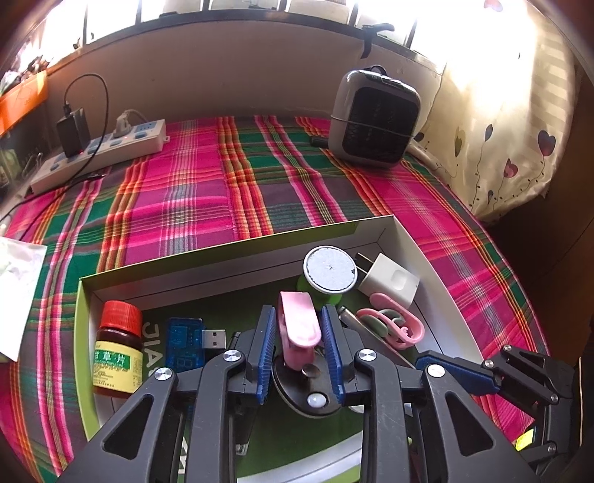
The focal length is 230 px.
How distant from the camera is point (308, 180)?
0.832 ft

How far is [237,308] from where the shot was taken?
14.6 cm

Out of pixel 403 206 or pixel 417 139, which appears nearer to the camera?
pixel 403 206

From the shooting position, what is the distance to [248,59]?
30.4 cm

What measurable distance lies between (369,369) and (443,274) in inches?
7.11

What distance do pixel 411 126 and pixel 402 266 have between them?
207 mm

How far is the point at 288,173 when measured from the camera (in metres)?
0.252

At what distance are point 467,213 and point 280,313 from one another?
1.157 ft

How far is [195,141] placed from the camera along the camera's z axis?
0.922 ft

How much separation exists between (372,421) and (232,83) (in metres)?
0.487

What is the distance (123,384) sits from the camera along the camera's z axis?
0.077 meters

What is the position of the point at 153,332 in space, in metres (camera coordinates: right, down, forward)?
(-0.094, 0.052, 0.123)

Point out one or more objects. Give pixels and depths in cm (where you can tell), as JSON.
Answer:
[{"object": "shallow white box", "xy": [440, 308], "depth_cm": 14.7}, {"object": "power strip", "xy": [100, 152]}, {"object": "pink clip", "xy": [299, 323], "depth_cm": 11.7}, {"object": "red-capped medicine bottle", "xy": [119, 349], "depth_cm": 8.6}, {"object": "blue USB stick", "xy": [186, 344], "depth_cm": 11.1}, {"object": "heater", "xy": [375, 119], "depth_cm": 24.5}]

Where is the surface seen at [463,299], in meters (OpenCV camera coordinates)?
(0.171, 0.047, 0.185)

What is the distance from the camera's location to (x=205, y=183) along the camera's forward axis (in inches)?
8.70

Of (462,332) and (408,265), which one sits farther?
(408,265)

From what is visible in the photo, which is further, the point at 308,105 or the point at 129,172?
the point at 308,105

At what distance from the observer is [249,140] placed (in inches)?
11.80
